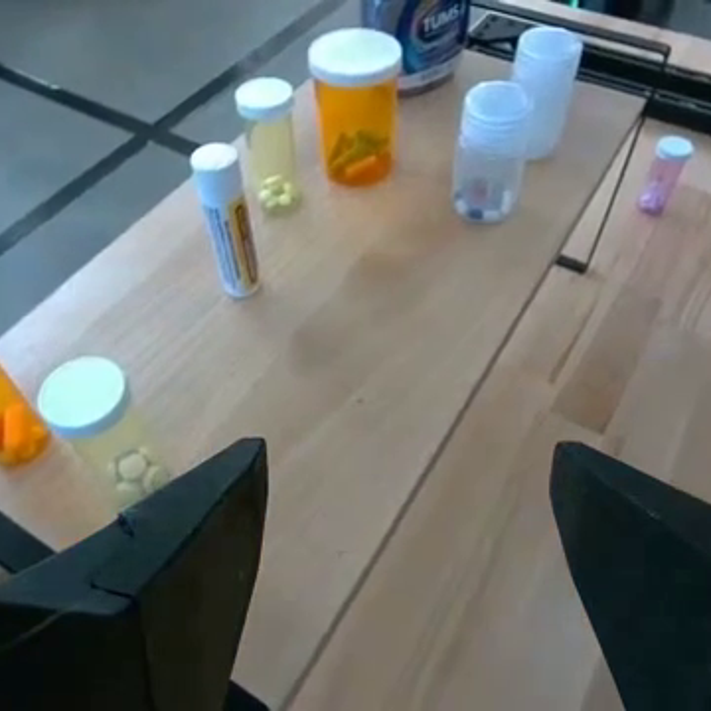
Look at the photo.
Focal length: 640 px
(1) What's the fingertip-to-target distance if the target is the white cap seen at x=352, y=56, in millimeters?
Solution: The fingertips are 257 millimeters from the white cap seen at x=352, y=56.
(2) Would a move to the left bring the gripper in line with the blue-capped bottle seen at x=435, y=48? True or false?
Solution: False.
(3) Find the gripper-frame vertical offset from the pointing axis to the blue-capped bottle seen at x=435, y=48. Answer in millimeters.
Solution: In the tool frame, the vertical correction needed to align with the blue-capped bottle seen at x=435, y=48 is 101 millimeters up.
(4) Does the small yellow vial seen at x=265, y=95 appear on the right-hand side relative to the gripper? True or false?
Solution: False.
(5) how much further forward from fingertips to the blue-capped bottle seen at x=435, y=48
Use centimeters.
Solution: 32.8 centimeters along the approach axis.
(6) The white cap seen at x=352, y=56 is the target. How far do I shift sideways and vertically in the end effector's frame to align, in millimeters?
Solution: The in-plane displacement from the gripper axis to the white cap seen at x=352, y=56 amounts to 16 millimeters left and 88 millimeters up.
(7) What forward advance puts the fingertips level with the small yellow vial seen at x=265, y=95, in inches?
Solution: The small yellow vial seen at x=265, y=95 is 8.8 inches ahead.
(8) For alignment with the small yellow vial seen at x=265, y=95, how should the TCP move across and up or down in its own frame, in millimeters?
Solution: To center the small yellow vial seen at x=265, y=95 on the tool axis, the gripper moves 56 millimeters left and 70 millimeters up.
